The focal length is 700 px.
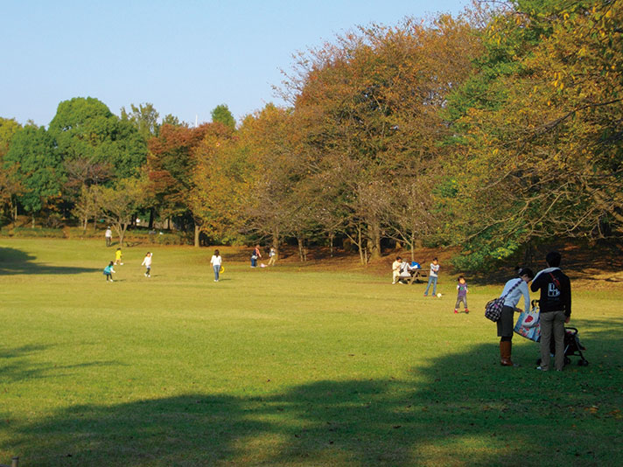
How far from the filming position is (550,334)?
1136 centimetres

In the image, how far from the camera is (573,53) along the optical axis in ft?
61.7

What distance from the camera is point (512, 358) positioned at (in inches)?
511

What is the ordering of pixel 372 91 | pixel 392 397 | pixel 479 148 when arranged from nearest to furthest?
pixel 392 397 < pixel 479 148 < pixel 372 91

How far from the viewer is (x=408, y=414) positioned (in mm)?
8257

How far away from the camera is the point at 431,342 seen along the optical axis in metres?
14.9

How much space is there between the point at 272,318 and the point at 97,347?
6641 mm

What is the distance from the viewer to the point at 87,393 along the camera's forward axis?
9.37 m

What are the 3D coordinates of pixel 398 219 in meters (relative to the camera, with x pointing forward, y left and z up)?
(43.95, -5.47, 0.91)

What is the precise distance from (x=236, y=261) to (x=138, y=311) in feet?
138

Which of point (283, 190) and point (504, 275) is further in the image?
point (283, 190)

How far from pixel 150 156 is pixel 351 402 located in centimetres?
7241

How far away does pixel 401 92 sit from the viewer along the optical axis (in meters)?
46.6

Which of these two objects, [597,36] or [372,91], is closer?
[597,36]

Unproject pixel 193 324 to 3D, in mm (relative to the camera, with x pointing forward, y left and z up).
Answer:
(17577, 2946, -2289)

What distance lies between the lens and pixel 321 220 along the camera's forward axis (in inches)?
1909

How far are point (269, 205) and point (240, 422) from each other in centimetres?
4437

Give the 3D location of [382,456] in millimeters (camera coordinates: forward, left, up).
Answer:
(6452, -658, -2063)

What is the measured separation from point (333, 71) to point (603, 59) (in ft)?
121

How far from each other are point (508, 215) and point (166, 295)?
580 inches

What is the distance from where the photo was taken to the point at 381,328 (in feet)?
57.1

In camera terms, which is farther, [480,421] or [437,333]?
[437,333]

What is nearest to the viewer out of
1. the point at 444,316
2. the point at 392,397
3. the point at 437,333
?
the point at 392,397
